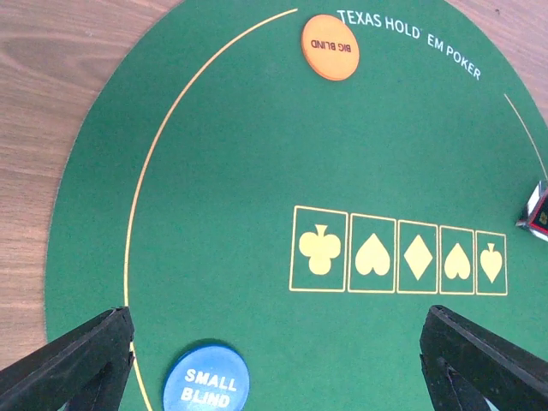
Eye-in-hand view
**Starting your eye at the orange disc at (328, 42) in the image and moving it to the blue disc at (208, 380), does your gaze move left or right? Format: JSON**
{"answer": "left"}

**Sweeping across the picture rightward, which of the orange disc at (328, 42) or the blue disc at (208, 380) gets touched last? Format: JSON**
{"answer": "the orange disc"}

